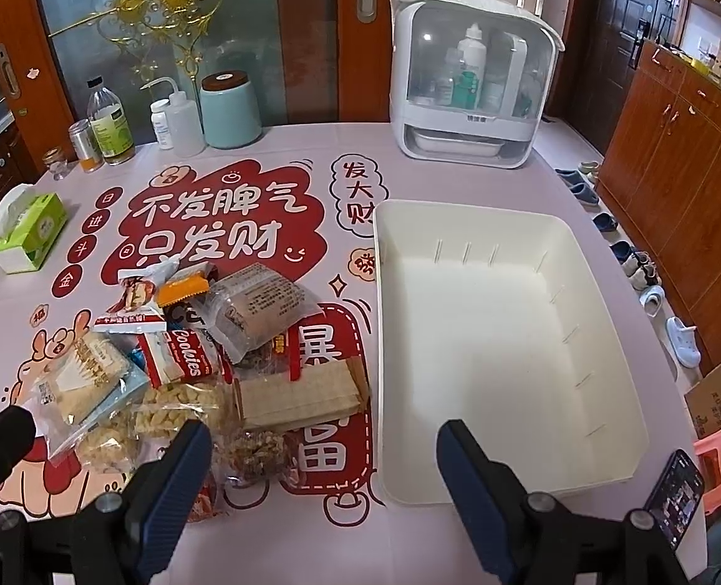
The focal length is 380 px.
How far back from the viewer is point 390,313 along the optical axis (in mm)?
422

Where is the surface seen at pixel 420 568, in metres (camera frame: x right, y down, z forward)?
(0.057, 0.230, 0.257)

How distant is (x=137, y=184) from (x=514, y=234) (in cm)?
62.4

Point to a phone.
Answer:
(675, 496)

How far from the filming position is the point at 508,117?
1.830ft

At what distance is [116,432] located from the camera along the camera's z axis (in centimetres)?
28.6

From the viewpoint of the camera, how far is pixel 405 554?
26.6 cm

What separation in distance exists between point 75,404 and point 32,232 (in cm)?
35.0

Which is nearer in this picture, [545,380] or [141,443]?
[141,443]

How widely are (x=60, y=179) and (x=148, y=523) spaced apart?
89.1 cm

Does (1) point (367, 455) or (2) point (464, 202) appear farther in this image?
(2) point (464, 202)

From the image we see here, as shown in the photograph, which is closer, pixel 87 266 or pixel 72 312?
pixel 72 312

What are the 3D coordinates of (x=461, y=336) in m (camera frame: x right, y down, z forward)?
(0.112, 0.047, 0.410)

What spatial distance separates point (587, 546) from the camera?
2.41 inches

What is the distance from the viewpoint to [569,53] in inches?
91.67

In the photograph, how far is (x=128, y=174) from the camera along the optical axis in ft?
2.020

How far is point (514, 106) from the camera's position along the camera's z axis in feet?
1.794

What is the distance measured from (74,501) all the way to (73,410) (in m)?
0.098
